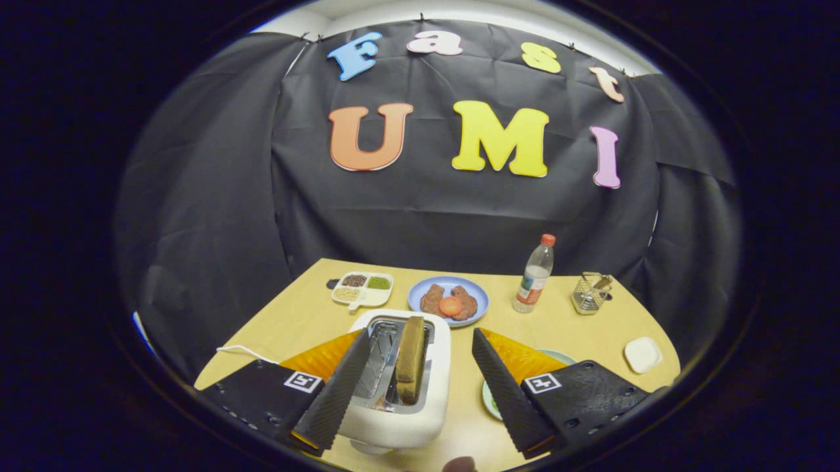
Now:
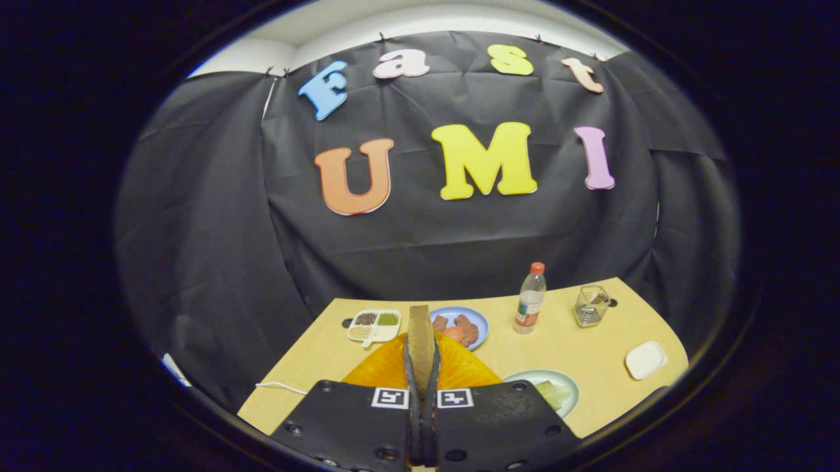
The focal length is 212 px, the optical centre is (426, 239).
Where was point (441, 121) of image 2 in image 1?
[464, 96]
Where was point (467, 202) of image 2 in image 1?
[477, 175]
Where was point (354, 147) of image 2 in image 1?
[373, 107]
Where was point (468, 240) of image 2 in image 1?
[471, 213]
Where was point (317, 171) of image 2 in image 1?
[329, 125]
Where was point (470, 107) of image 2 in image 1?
[495, 89]
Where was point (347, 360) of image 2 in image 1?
[328, 324]
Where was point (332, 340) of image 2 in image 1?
[313, 301]
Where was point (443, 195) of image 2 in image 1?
[454, 164]
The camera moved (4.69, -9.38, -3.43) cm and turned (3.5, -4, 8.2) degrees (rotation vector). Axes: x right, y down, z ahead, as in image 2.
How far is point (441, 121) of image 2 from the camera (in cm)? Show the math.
Same point in image 1: (464, 96)
Lens distortion: too large to triangulate
Depth by eye ≈ 65.5 cm
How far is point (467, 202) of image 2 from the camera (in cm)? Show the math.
Same point in image 1: (477, 175)
Lens distortion: too large to triangulate
Depth by eye ≈ 74.6 cm
